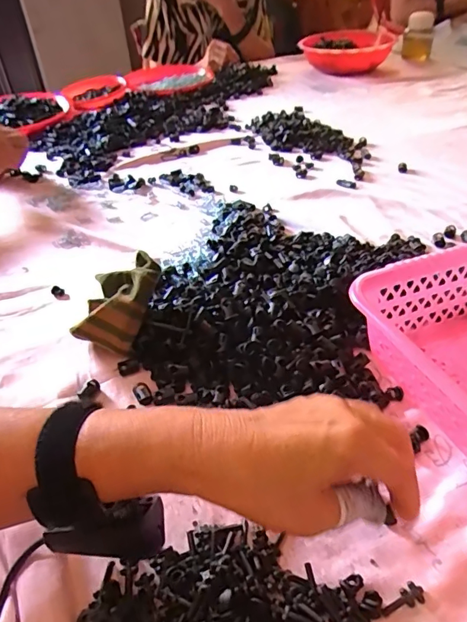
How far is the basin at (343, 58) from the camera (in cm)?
119.7
